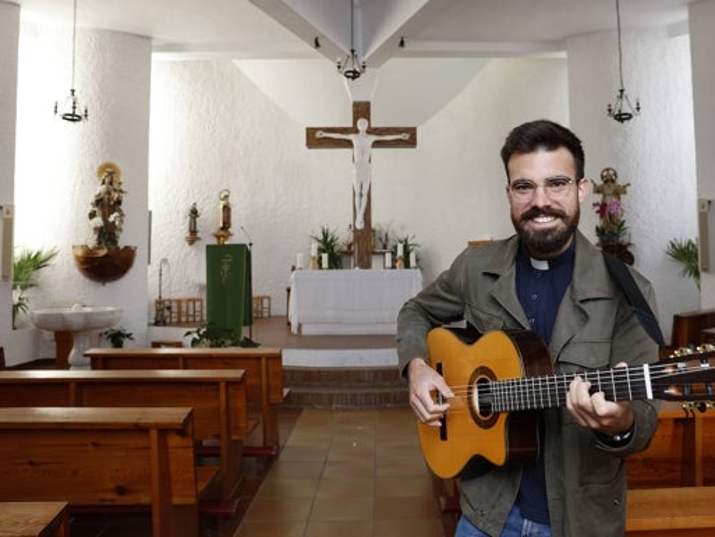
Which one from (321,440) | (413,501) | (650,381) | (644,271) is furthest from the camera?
(644,271)

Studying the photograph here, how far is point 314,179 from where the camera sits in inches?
432

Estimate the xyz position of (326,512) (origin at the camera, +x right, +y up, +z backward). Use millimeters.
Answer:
(-161, -1300, -3011)

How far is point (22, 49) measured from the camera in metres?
7.82

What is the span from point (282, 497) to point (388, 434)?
139cm

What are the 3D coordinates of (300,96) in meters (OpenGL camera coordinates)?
(-1.06, 3.22, -10.63)

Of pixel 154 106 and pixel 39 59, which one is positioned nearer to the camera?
pixel 39 59

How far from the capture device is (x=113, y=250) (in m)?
7.62

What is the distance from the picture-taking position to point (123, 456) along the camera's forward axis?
212cm

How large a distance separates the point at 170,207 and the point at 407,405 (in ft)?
22.1

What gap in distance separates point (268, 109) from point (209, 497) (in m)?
8.88

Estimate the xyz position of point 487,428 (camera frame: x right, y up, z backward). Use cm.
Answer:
(28, -35, -120)

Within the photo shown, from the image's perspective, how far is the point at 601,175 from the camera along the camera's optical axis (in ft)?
25.0

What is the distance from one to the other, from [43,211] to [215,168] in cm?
344

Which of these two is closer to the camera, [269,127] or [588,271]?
[588,271]

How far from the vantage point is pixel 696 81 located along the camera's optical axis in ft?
22.0

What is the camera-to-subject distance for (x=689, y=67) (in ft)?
25.5

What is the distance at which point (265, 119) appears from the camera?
35.5 feet

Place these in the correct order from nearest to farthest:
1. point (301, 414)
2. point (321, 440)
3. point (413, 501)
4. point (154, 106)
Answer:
point (413, 501)
point (321, 440)
point (301, 414)
point (154, 106)

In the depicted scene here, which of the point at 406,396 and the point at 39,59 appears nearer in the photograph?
the point at 406,396

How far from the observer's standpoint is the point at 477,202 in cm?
1054

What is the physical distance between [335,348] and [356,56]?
410 centimetres

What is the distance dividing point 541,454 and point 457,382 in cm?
25
